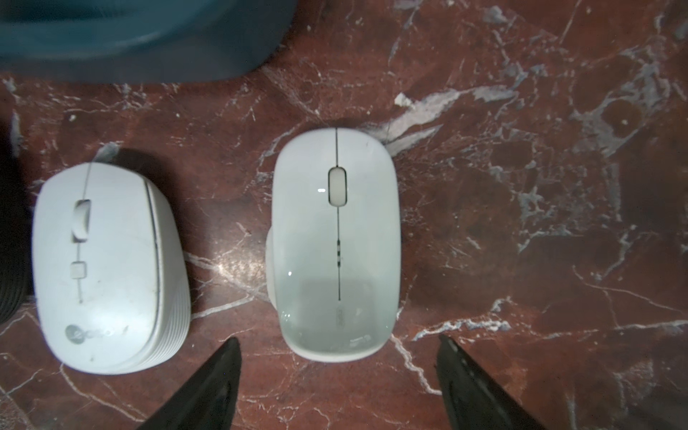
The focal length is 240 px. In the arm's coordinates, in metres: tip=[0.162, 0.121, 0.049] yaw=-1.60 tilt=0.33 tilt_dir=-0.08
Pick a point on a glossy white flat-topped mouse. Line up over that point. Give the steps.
Glossy white flat-topped mouse: pixel (337, 242)
Going straight down, the gripper lands at: (340, 339)
Gap right in the image ≈ -0.002 m
Gap up in the image ≈ 0.038 m
Image right, in the arm's axes = (cos(yaw), sin(yaw)) = (cos(-1.60), sin(-1.60)) = (-0.029, -1.000)
Image up, in the arm's axes = (-sin(yaw), cos(yaw)) = (1.000, -0.029)
Move = gap right × image right + gap up × image up = -0.002 × (-0.029, -1.000) + 0.038 × (1.000, -0.029) = (0.038, 0.001) m
Target = tip + move = (0.162, 0.121) + (0.038, 0.001) = (0.200, 0.122) m
Distance to move = √(0.038² + 0.001²) = 0.038 m
Lined up already (within 0.02 m)? 0.038 ≥ 0.02, so no
